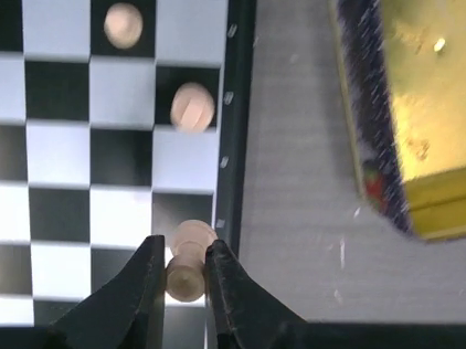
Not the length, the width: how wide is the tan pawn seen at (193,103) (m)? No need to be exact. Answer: 0.02 m.
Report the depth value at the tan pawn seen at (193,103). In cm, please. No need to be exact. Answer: 23 cm.
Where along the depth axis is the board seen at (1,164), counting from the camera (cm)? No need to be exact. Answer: 24 cm.
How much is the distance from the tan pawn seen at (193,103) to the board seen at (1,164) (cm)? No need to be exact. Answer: 10 cm.
